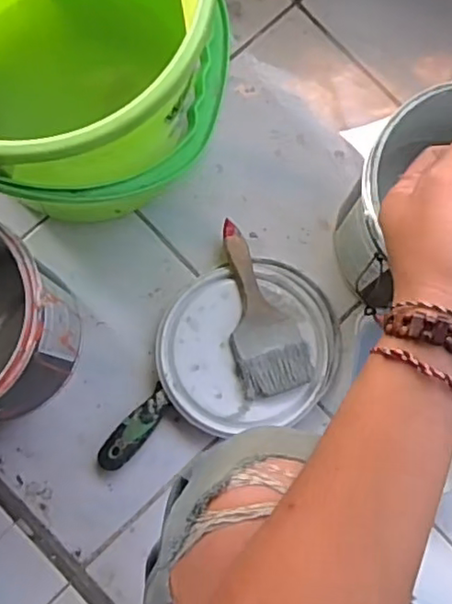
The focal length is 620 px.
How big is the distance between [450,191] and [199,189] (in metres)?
0.45

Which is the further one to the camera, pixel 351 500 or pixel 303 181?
pixel 303 181

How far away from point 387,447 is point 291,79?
550 mm

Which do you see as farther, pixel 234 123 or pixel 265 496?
pixel 234 123

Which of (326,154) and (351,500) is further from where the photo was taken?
(326,154)

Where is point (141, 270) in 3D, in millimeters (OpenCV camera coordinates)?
(-91, -33, 678)

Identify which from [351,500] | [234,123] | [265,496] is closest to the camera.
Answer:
[351,500]

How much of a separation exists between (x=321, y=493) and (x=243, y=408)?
13.81 inches

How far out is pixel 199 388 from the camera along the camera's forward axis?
0.62m

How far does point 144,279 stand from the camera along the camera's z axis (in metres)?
0.68

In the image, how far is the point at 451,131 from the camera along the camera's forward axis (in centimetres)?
64.7

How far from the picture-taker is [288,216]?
68.3 cm

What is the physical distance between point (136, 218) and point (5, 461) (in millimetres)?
292

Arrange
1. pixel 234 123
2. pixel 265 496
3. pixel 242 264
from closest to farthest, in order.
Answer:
1. pixel 265 496
2. pixel 242 264
3. pixel 234 123

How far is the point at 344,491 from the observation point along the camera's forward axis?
10.42 inches

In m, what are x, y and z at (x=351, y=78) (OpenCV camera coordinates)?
(0.143, -0.253, 0.710)

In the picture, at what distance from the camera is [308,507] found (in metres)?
0.27

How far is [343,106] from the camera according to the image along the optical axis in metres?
0.70

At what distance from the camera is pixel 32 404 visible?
61.7 centimetres

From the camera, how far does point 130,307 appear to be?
0.67 metres

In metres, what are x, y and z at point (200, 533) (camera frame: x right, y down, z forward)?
(-0.013, 0.124, 0.329)

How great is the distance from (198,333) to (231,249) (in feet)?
0.30

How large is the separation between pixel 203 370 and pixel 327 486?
36.2 cm
